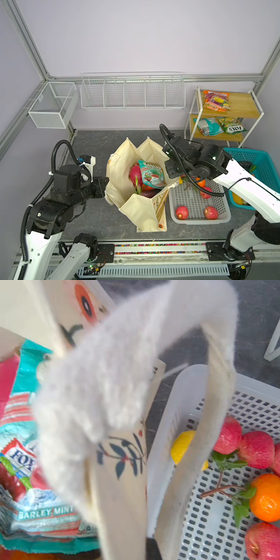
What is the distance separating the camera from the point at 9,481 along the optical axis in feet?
0.566

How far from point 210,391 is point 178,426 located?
0.277 metres

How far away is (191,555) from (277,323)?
0.413m

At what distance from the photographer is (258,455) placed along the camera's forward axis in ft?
1.126

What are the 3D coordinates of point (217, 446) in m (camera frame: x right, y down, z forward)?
(0.114, 0.036, 0.348)

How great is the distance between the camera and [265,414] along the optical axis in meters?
0.342

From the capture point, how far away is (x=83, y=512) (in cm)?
7.1

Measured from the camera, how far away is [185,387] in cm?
31.3

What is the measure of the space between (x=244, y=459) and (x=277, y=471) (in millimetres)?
51

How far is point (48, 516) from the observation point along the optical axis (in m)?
0.175

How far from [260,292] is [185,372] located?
0.280 metres

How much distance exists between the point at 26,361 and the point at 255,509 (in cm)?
34.1

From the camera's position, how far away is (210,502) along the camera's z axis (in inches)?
15.21

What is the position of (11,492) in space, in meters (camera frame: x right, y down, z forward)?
(-0.093, 0.049, 0.172)

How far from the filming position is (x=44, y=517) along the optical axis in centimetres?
17.5

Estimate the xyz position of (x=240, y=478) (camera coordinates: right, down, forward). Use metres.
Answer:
(0.163, 0.088, 0.388)

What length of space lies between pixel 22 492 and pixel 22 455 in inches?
1.00

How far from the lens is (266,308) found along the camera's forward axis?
0.448 meters
